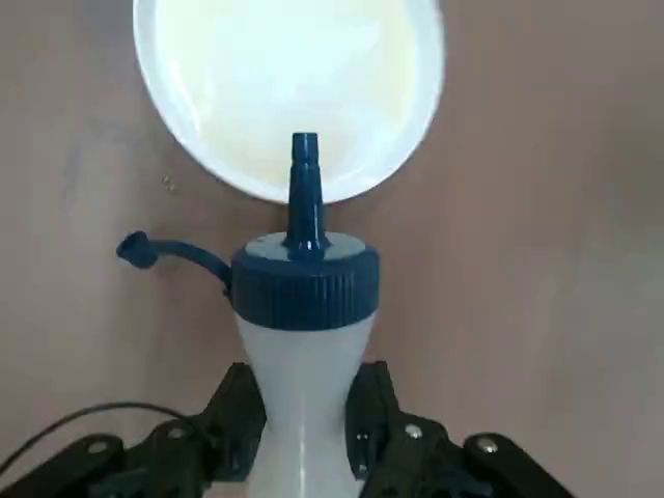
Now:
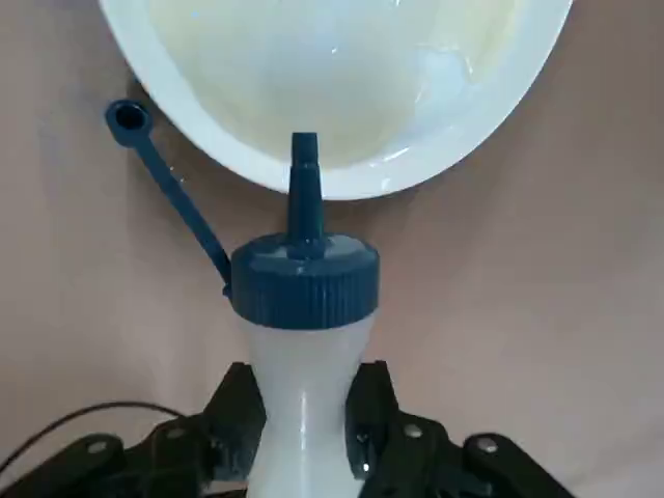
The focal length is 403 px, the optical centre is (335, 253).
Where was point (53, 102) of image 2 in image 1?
[86, 129]
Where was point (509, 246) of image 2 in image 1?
[445, 271]
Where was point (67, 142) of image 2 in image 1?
[89, 159]
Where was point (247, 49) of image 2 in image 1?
[229, 100]
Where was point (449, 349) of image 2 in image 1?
[412, 382]
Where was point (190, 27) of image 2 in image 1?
[191, 83]
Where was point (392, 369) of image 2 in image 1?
hidden
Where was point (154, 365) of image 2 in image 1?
[122, 385]
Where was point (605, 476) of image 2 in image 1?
out of view
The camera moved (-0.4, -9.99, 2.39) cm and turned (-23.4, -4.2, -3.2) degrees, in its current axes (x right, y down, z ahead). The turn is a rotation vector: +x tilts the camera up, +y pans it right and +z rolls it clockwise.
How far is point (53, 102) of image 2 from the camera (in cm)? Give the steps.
Match in image 1: (86, 129)
Lens distortion: small
Without the rotation = (86, 129) rotated by (23.4, 4.2, 3.2) degrees = (82, -96)
Shift in y = -96 - 102 = -198 px
Pixels from centre = -96 - 253 = -349 px
Depth = (focal length · move down - pixels from centre · move ahead) / shift = (403 · (-9.99) - (-349) · 2.39) / (-198) = (-4025.97 - (-834.11)) / (-198) = -3191.86 / (-198) = 16.1 cm
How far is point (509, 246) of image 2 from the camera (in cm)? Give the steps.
Match in image 1: (445, 271)
Lens distortion: small
Without the rotation = (445, 271) rotated by (23.4, 4.2, 3.2) degrees = (490, 106)
Shift in y = 106 - 246 = -140 px
Pixels from centre = 106 - 253 = -147 px
Depth = (focal length · move down - pixels from centre · move ahead) / shift = (403 · (-9.99) - (-147) · 2.39) / (-140) = (-4025.97 - (-351.33)) / (-140) = -3674.64 / (-140) = 26.2 cm
